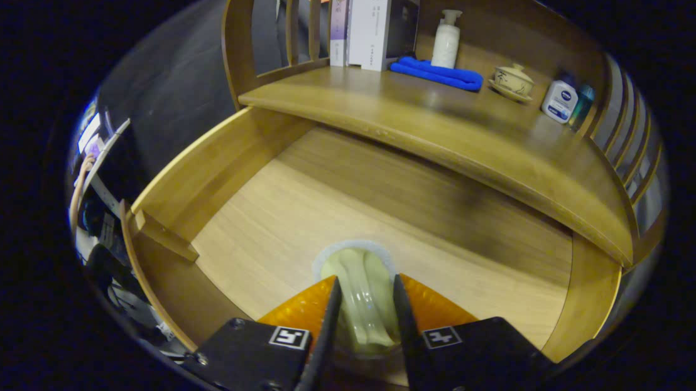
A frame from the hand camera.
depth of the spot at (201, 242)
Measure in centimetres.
22cm
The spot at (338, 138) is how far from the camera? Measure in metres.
0.34m
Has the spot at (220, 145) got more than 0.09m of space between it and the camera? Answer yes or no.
Yes
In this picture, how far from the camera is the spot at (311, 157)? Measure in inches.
12in
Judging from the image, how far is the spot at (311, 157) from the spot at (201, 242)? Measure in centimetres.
22cm
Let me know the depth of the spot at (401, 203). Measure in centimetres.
24cm
